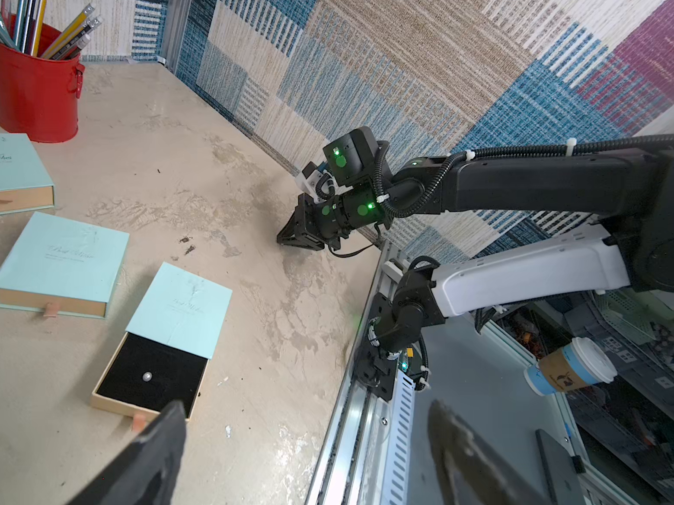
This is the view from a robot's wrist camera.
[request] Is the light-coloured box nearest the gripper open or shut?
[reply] It is partly open, with its black-lined interior exposed.
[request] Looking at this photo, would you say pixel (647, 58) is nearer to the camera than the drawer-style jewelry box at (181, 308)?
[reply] No.
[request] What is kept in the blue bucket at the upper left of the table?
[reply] The bucket is red rather than blue, and it holds pencils or similar writing implements.
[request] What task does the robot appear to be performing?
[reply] The robot appears to be handling a small drawer-style box that contains a small round, shiny object, possibly to open or close it.
